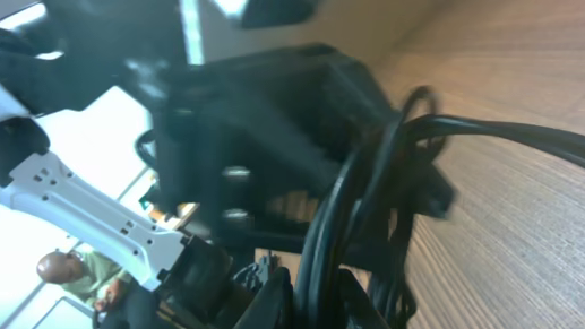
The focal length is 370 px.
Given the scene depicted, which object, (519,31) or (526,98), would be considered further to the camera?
(519,31)

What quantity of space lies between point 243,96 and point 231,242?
2.27 inches

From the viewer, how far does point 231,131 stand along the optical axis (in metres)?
0.13

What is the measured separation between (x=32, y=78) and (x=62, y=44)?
0.095 ft

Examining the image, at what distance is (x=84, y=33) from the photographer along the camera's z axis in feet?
0.63

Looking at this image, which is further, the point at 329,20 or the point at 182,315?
the point at 329,20

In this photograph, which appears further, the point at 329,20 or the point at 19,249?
the point at 19,249

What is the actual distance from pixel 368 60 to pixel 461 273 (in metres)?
0.68

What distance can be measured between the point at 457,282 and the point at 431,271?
33mm

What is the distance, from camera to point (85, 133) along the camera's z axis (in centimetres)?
236.4

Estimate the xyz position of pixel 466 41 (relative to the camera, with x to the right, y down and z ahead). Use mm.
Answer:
(305, -216, 614)

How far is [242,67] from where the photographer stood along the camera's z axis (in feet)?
0.47

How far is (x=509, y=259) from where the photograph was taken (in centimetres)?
29.7

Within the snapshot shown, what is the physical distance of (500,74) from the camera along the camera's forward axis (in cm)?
47.5

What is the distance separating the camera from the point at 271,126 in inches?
4.93

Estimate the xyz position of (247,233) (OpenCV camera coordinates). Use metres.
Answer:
(-0.017, 0.027, 0.145)

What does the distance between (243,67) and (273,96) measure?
0.64 inches

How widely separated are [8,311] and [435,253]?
3089 millimetres

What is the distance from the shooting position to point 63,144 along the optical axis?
7.736 ft

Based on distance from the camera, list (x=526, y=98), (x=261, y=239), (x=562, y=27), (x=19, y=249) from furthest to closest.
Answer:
(x=19, y=249) > (x=562, y=27) > (x=526, y=98) > (x=261, y=239)

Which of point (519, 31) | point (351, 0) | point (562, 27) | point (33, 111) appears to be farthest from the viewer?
point (351, 0)

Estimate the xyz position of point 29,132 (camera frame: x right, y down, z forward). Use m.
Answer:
(-0.276, -0.034, 0.400)

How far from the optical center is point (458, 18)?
0.71 meters
